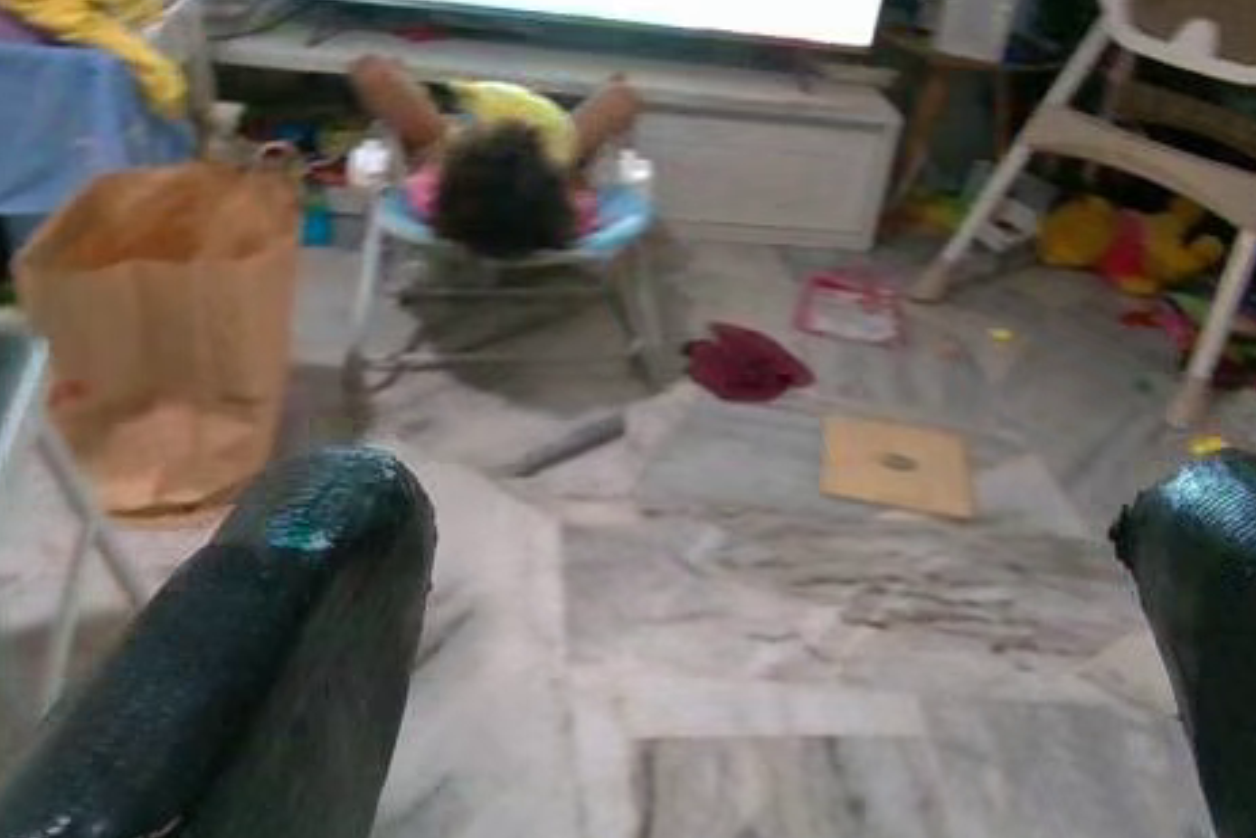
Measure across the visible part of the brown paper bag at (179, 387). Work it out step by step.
Actual size ≈ 38.7 cm
Edges: (146, 169), (198, 507)
Size in pixels = √((198 − 146)² + (507 − 169)²) = 342 px
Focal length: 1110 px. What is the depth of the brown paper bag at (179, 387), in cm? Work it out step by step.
Distance from the camera = focal length × actual size ÷ size in pixels = 1110 × 38.7 ÷ 342 = 125.6 cm
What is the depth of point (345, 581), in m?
0.079
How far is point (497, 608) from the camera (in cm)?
121.2
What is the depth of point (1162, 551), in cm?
10.0
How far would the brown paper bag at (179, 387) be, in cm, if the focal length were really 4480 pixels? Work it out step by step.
Distance from the camera = focal length × actual size ÷ size in pixels = 4480 × 38.7 ÷ 342 = 506.9 cm
